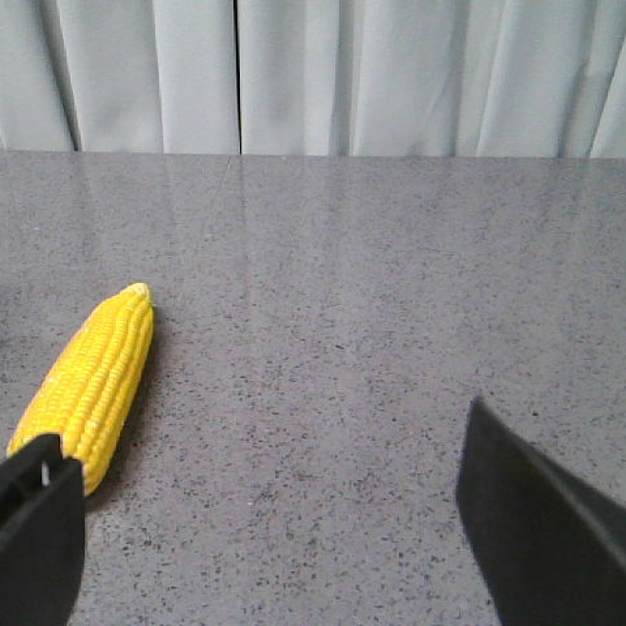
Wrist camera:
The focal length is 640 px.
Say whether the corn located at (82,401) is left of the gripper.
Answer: yes
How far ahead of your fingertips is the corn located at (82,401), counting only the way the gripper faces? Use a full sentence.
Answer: In the gripper's forward direction, the gap from the tips to the corn located at (82,401) measures 19.6 centimeters.
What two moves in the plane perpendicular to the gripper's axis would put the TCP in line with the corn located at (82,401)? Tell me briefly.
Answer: The gripper should go 9.4 centimeters left and 9.6 centimeters down.
